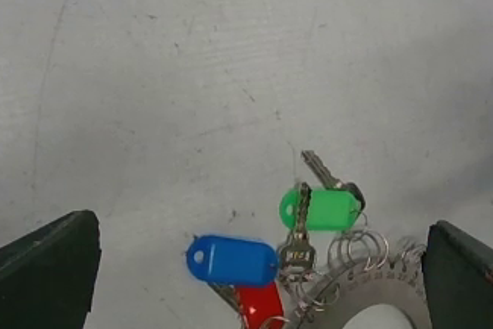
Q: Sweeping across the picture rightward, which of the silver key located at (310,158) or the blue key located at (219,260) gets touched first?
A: The blue key
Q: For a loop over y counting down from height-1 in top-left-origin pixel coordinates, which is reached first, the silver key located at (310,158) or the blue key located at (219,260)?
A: The blue key
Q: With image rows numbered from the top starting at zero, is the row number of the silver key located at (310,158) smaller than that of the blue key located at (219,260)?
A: Yes
